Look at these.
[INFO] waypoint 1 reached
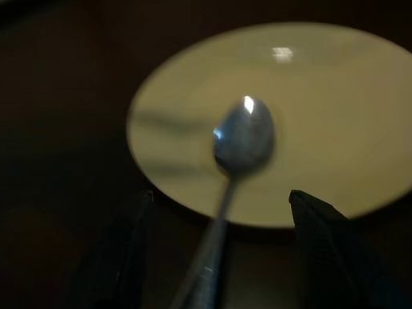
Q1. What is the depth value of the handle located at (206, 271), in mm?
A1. 151 millimeters

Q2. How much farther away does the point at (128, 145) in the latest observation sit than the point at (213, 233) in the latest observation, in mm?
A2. 73 millimeters

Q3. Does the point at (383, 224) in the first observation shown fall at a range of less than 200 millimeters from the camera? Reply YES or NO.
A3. YES

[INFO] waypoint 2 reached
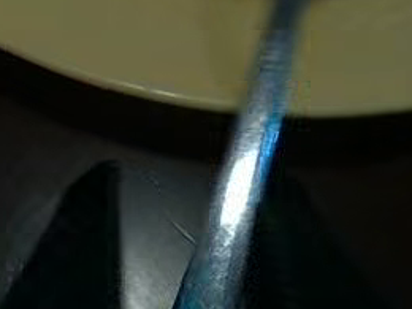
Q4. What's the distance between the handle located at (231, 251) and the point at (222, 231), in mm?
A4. 3 millimeters

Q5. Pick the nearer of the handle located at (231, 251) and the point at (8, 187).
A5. the handle located at (231, 251)

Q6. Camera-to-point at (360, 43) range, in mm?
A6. 109 millimeters

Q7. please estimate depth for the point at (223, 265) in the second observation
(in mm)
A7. 87 millimeters

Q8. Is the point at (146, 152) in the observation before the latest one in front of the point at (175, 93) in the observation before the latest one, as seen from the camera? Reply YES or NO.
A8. YES

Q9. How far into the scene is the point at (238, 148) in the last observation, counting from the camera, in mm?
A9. 96 millimeters

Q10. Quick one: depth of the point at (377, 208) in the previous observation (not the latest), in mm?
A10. 160 millimeters

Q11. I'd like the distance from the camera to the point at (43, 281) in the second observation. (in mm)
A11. 75 millimeters

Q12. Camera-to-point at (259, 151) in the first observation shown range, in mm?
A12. 193 millimeters

